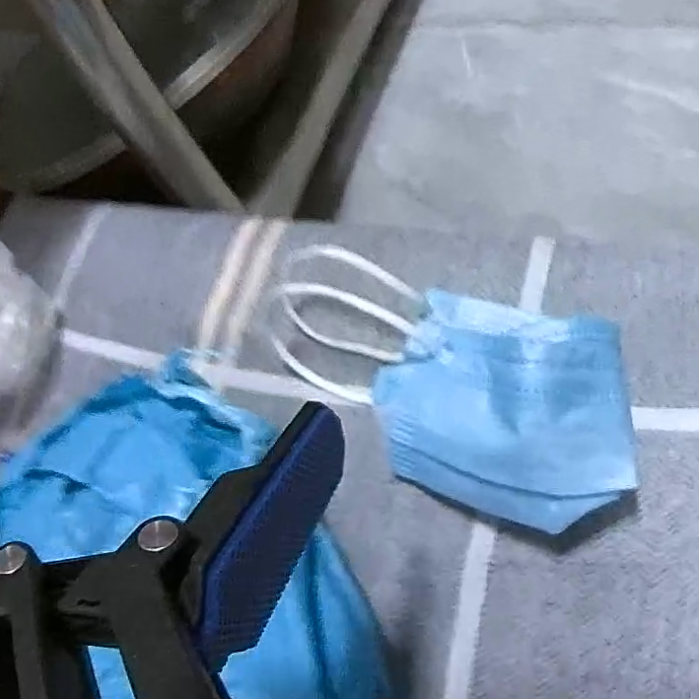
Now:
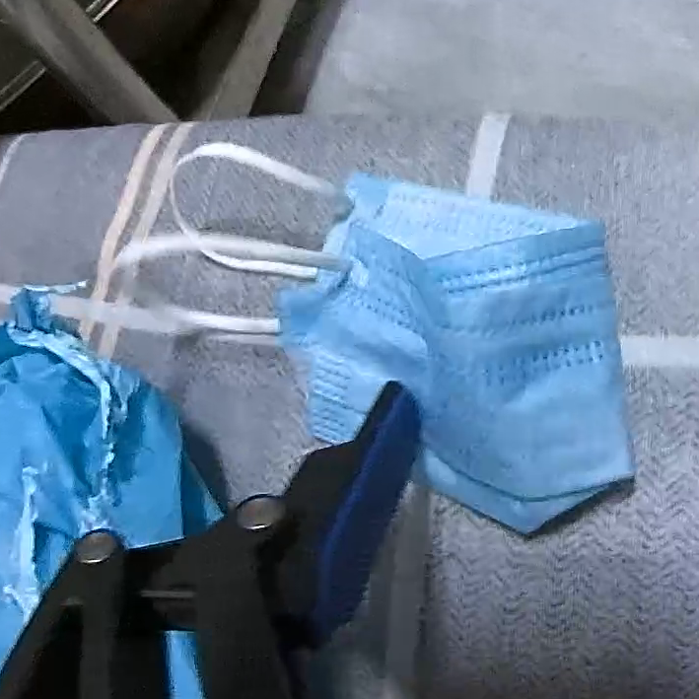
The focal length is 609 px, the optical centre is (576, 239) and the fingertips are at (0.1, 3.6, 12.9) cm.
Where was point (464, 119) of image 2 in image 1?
[518, 241]
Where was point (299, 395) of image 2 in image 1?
[383, 442]
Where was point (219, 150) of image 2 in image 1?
[318, 252]
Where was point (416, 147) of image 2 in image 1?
[481, 261]
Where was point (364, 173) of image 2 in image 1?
[441, 283]
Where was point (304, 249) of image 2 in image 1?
[391, 338]
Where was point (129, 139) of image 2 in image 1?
[222, 227]
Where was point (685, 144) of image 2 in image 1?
[686, 267]
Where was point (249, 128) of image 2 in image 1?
[341, 235]
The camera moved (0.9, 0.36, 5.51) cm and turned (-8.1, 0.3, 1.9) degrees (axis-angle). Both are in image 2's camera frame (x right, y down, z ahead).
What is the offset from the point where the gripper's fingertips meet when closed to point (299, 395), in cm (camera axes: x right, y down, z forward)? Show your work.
Match in image 1: (383, 442)
Lens distortion: too large to triangulate
Depth by eye ≈ 13.8 cm
Right of the camera ≈ -7.0 cm
Down from the camera ≈ 3.9 cm
Offset = (right, down, depth) - fingertips = (-7.0, 3.9, 13.8) - (0.1, 3.6, 12.9) = (-7.1, 0.3, 0.9) cm
Between the fingers? no
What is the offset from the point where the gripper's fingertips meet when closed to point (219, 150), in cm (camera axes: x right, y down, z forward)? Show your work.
Match in image 1: (318, 252)
Lens distortion: too large to triangulate
Depth by eye ≈ 16.1 cm
Right of the camera ≈ -10.9 cm
Down from the camera ≈ -2.7 cm
Offset = (right, down, depth) - fingertips = (-10.9, -2.7, 16.1) - (0.1, 3.6, 12.9) = (-11.0, -6.3, 3.2) cm
Between the fingers? no
